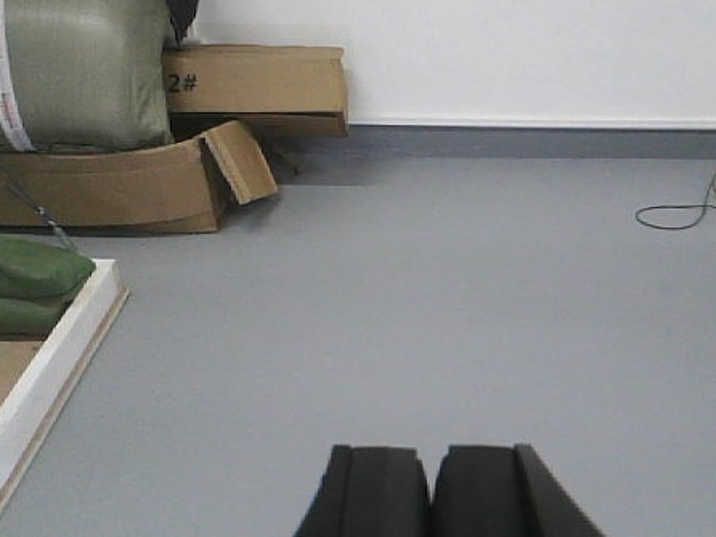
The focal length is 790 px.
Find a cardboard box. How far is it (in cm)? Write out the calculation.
Location: (288, 90)
Edge pixels: (255, 47), (255, 130)
Apparent size = 130 − 47 = 83 px
Actual size ≈ 24.5 cm
Depth = focal length × actual size / apparent size = 790 × 24.5 / 83 = 233.2 cm
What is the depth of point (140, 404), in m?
1.528
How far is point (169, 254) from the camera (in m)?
2.038
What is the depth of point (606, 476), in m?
1.385
